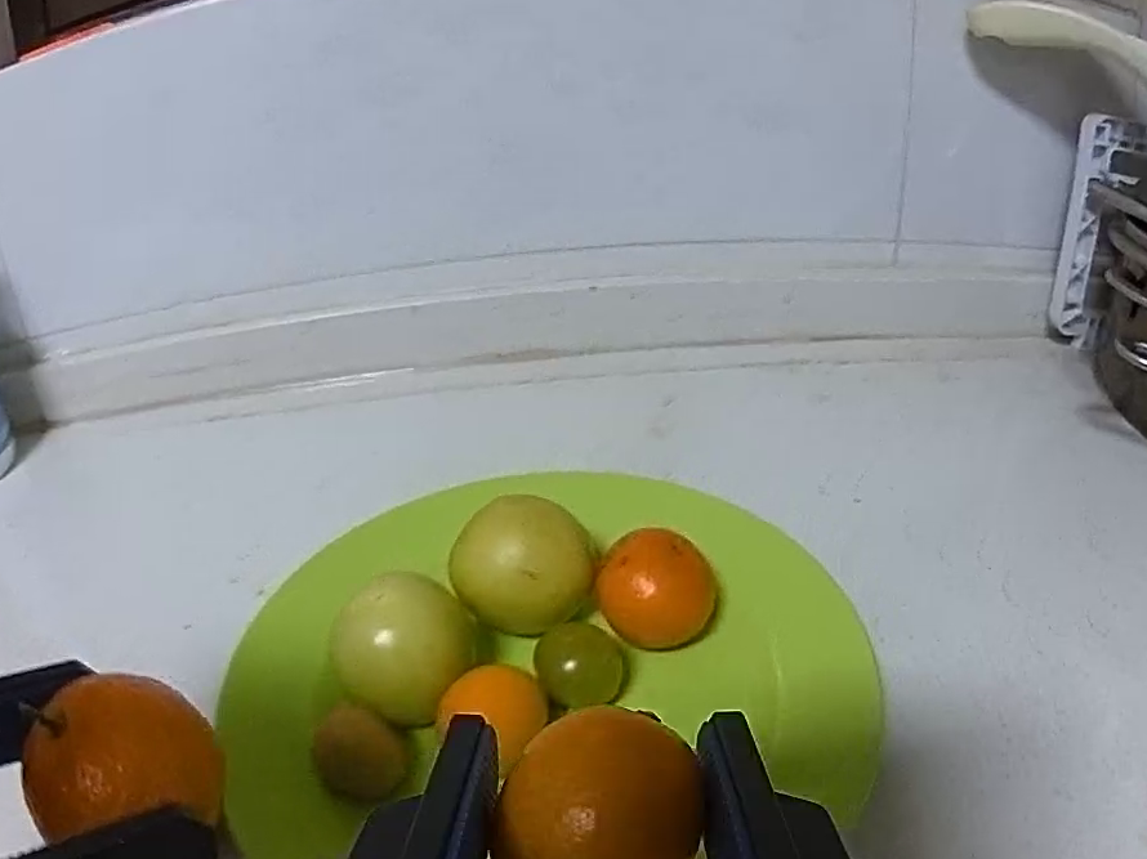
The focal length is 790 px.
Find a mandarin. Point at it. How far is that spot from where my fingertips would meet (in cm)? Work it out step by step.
Where the fingertips would meet: at (602, 740), depth ≈ 12.9 cm
Mandarin: at (655, 585), depth ≈ 25.7 cm
Ahead = object depth − fingertip depth = 25.7 − 12.9 = 12.8 cm
Right of the fingertips ≈ 1.8 cm
Down from the fingertips ≈ -1.6 cm
Total distance = √(ahead² + right² + down²) = √(12.8² + 1.8² + (-1.6)²) = 13.0 cm
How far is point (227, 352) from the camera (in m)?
0.445
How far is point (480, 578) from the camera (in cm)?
26.3
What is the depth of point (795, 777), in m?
0.219
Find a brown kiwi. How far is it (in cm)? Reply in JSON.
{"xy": [360, 752], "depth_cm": 21.9}
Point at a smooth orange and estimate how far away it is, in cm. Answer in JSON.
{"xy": [597, 824], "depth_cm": 9.8}
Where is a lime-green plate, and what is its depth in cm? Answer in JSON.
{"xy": [789, 667], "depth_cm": 25.4}
